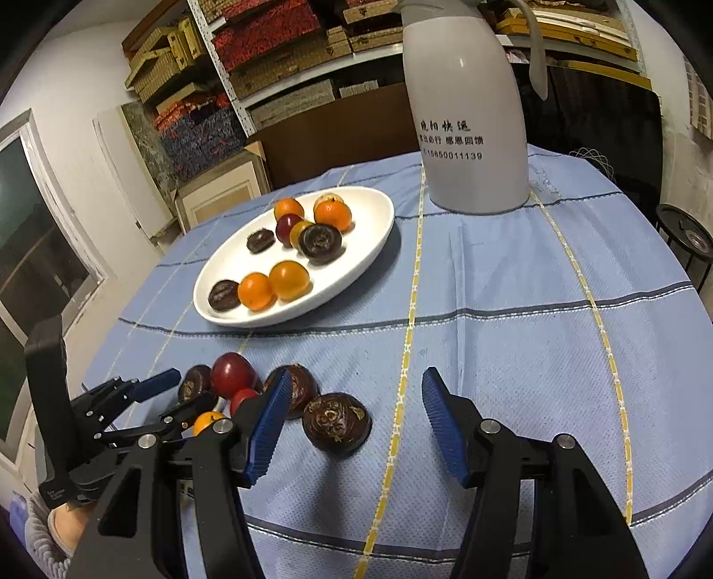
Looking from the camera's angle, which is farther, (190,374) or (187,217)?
(187,217)

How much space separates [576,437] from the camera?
0.108 metres

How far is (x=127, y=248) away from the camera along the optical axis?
3.309 ft

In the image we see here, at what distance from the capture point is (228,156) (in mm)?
1135

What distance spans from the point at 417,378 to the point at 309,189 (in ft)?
1.471

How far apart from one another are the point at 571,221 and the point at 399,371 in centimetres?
25.2

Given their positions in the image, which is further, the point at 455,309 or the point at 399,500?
the point at 455,309

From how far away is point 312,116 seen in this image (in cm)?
91.0

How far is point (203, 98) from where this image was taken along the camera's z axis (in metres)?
1.078

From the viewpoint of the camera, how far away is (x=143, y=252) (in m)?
1.104

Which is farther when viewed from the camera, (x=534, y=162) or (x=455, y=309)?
(x=534, y=162)

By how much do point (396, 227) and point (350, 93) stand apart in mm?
939

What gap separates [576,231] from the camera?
0.213 meters

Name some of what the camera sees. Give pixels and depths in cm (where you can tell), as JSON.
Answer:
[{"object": "outermost chestnut", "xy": [336, 422], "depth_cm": 14.9}, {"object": "tall white thermos jug", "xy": [472, 133], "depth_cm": 22.2}, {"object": "small black stand", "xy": [686, 236]}, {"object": "white plate", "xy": [370, 249], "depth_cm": 22.9}]

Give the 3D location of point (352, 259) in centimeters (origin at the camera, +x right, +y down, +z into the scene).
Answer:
(-0.6, -4.5, 28.1)

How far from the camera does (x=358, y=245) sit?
0.976ft

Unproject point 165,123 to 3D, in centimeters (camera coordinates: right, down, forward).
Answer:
(-108.4, -101.3, 100.2)

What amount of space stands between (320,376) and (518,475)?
6.50 inches
